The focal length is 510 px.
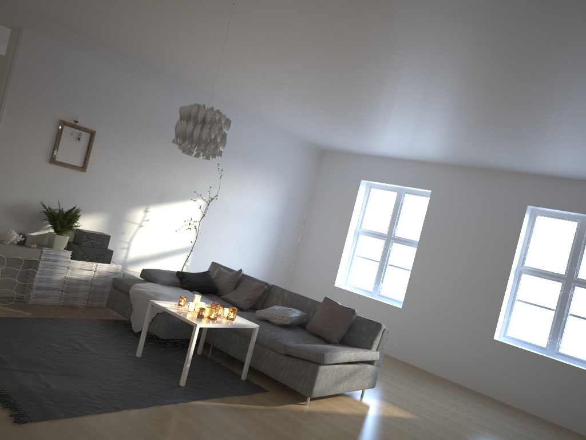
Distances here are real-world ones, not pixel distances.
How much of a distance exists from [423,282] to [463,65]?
13.3 ft

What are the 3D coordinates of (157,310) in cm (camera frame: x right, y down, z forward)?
(-130, 79, 488)

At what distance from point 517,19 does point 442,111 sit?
196 centimetres

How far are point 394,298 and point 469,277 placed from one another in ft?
4.14

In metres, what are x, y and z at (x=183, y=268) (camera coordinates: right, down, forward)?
(-1.39, 0.52, 6.43)

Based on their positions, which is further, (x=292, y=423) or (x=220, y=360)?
(x=220, y=360)

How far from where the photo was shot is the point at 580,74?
3162 millimetres

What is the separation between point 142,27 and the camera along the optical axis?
175 inches

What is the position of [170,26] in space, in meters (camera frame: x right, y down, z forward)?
(-1.02, -1.67, 4.22)

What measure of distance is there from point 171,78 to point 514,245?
4.67m

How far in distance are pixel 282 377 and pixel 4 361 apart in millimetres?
2133

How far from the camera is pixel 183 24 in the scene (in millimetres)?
4093

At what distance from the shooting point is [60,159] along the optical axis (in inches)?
212

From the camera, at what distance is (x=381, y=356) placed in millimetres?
4954

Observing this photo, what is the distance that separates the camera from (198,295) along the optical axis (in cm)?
442

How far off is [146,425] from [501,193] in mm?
5203

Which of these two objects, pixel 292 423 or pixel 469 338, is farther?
pixel 469 338

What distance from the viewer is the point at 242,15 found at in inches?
141

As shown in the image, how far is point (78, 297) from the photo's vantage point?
18.2 feet

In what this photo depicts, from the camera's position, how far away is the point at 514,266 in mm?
6359

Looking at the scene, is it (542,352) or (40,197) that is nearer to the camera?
(40,197)

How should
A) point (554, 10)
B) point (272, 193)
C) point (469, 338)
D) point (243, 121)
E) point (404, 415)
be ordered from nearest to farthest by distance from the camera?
1. point (554, 10)
2. point (404, 415)
3. point (469, 338)
4. point (243, 121)
5. point (272, 193)

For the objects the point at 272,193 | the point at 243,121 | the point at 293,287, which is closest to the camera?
the point at 243,121
